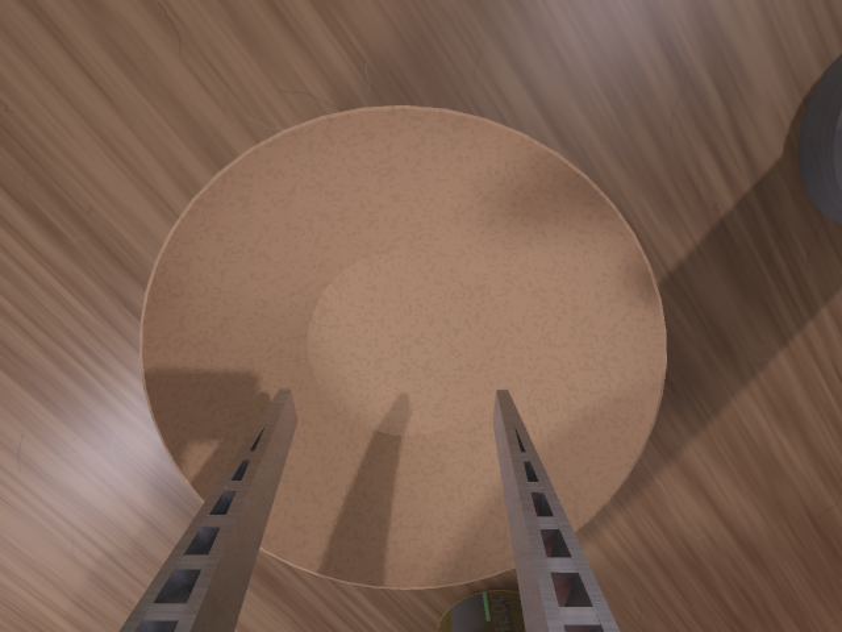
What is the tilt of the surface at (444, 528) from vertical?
49°
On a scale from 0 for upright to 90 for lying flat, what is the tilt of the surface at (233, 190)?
39°
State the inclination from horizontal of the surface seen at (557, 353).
36°
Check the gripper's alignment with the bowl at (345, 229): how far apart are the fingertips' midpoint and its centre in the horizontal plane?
0.009 meters
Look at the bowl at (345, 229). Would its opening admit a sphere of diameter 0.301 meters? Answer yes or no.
no
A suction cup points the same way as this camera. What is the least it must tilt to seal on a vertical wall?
73°
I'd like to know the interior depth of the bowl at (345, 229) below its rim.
0.044 meters
